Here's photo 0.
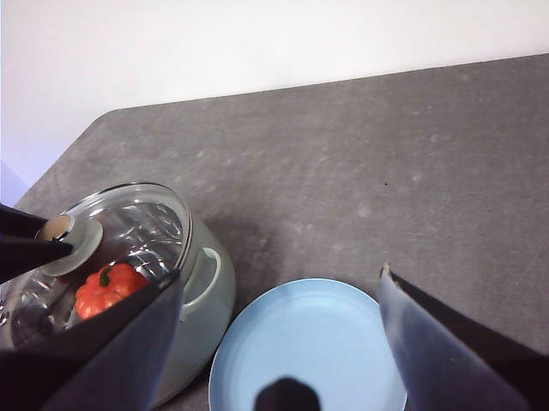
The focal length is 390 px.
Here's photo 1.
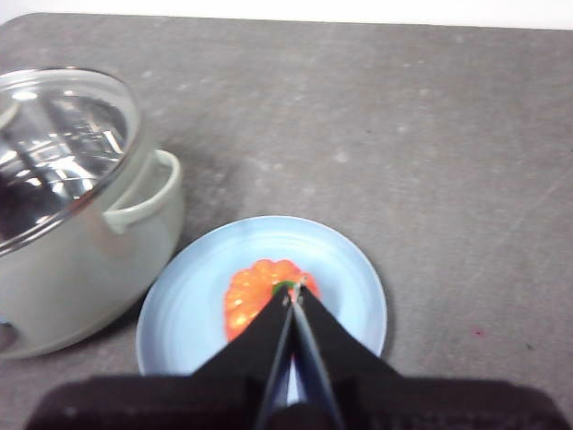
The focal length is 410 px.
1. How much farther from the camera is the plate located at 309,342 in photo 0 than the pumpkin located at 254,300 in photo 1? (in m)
0.112 meters
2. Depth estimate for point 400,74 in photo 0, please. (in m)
0.714 meters
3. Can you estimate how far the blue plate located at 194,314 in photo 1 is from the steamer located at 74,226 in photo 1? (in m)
0.132 meters
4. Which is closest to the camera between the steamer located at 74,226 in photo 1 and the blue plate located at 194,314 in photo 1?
the steamer
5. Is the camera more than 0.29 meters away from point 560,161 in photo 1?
yes
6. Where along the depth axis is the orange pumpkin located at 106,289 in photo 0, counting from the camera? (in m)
0.427 meters
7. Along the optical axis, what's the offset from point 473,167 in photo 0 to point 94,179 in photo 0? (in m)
0.304 meters
